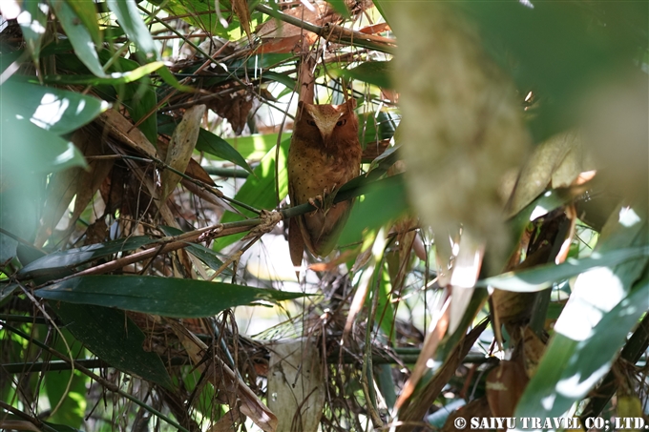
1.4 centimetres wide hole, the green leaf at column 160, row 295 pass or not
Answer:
No.
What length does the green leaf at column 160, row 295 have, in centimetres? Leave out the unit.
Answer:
24.0
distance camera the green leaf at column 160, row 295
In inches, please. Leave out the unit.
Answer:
32.1
